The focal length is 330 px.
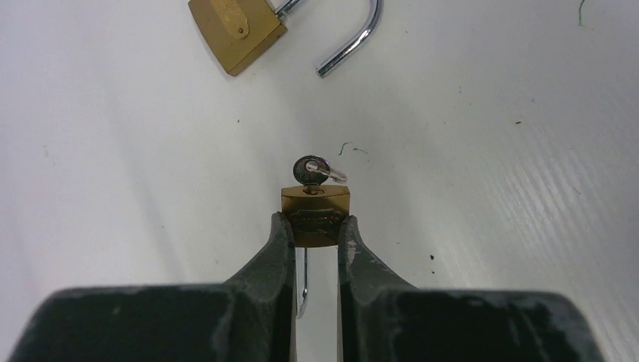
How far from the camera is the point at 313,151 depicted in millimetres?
209

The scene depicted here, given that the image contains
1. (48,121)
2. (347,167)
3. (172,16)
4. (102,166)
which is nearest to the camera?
(347,167)

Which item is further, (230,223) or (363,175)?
(230,223)

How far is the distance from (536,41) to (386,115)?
0.083 m

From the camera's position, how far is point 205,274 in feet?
0.790

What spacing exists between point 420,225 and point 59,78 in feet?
1.171

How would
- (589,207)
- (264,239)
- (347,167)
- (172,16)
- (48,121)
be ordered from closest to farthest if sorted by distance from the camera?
(589,207), (347,167), (264,239), (172,16), (48,121)

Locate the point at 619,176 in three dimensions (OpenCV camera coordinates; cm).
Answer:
(13.7, -0.3, 15.0)

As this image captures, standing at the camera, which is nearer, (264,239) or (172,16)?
(264,239)

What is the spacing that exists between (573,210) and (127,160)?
312mm

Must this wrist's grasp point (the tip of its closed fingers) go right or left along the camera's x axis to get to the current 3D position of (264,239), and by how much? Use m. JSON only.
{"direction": "left", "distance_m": 0.039}

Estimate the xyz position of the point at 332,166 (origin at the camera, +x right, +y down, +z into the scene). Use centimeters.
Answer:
(0.5, -1.0, 20.4)

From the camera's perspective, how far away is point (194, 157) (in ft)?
0.808

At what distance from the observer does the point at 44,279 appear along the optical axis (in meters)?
0.314

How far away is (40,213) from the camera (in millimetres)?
319

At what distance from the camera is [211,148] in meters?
0.240

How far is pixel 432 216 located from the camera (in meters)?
0.181

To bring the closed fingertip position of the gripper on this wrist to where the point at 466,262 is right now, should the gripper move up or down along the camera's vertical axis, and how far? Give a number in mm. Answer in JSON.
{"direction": "down", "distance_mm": 25}

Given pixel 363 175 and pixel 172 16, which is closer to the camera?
pixel 363 175

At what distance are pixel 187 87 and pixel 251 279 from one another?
0.213m

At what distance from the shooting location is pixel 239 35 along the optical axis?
21.6 centimetres

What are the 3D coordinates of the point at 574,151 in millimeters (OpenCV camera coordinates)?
(122, -15, 157)

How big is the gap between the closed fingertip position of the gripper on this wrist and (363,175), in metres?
0.058

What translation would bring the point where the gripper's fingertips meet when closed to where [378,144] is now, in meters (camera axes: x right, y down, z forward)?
(0.034, -0.041, 0.044)

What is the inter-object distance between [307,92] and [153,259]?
18.2 centimetres

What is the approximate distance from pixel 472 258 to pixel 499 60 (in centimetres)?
10.5

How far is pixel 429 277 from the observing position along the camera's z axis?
181mm
